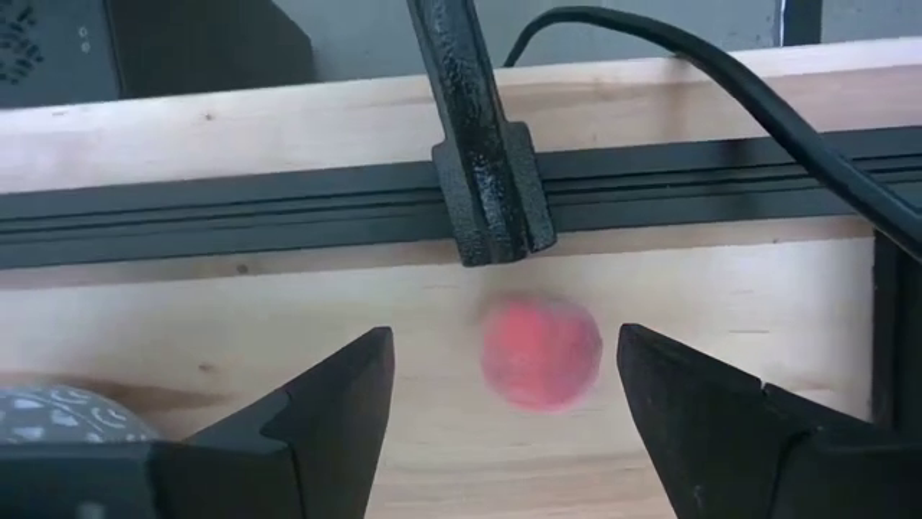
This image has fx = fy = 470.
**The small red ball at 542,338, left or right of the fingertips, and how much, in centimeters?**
1.2 cm right.

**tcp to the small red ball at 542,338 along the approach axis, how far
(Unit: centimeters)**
2.0 cm.

